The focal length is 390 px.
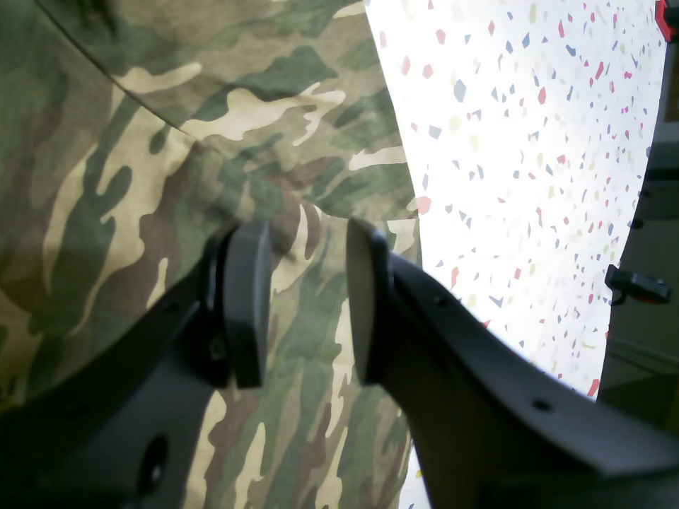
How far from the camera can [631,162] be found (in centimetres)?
46.4

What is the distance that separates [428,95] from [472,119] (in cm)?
4.8

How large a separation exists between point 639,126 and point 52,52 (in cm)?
56.0

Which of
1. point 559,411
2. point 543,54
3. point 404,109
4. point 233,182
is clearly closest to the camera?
point 559,411

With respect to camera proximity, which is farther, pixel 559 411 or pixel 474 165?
pixel 474 165

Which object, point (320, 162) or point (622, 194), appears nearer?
point (320, 162)

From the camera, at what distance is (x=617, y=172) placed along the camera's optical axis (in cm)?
44.2

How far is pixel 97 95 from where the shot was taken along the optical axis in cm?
12.9

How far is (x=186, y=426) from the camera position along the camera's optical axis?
0.249ft

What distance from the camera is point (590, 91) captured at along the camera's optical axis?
38.4 centimetres

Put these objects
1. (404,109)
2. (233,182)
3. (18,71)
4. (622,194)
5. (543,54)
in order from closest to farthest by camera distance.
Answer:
1. (18,71)
2. (233,182)
3. (404,109)
4. (543,54)
5. (622,194)

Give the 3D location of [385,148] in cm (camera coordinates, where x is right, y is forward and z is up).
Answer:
(2.5, 22.0, 5.9)

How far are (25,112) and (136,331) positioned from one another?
0.323 ft

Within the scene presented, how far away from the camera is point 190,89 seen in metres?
0.15

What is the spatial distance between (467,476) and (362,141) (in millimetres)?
175

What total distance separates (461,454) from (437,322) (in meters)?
0.02

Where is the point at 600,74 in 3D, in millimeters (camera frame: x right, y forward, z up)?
(248, 393, 172)

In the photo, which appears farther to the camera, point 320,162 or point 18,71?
point 320,162

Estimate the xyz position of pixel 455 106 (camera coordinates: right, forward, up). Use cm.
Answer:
(7.4, 25.9, 9.6)

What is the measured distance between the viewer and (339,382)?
21.6cm

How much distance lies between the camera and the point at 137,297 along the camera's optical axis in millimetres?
147

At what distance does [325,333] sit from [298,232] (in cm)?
5.6

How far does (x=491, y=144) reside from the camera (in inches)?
11.43
